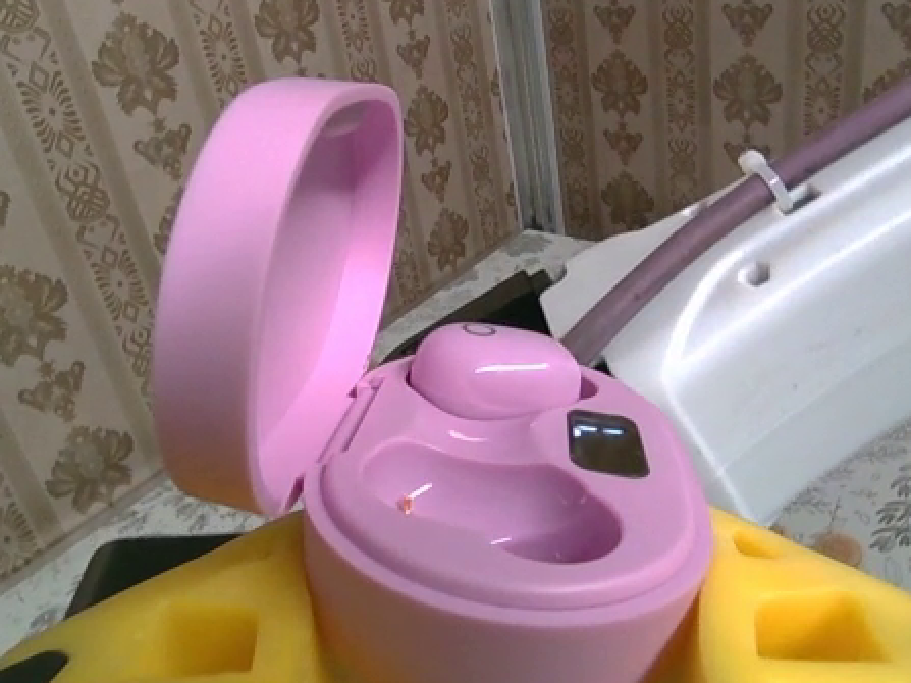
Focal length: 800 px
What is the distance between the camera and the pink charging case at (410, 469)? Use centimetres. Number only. 8.1
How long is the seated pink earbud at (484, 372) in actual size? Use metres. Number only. 0.020
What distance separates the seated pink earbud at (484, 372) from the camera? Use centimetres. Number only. 9.2
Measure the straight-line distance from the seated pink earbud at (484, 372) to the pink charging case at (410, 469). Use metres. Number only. 0.016
